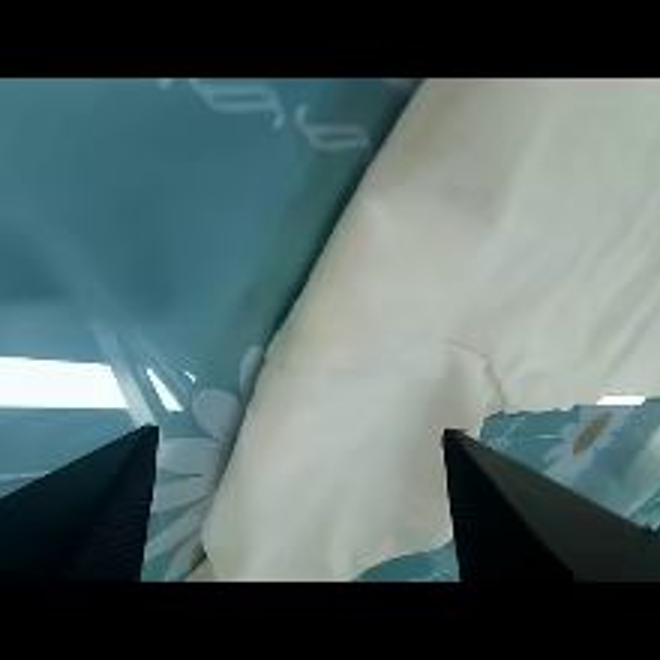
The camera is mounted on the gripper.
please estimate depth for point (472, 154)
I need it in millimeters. 251mm
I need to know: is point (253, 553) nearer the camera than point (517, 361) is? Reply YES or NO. YES
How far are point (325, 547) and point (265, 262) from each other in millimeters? 166mm
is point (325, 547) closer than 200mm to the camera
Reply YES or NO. NO
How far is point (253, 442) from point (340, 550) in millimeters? 110mm
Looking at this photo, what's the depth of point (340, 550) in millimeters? 336mm
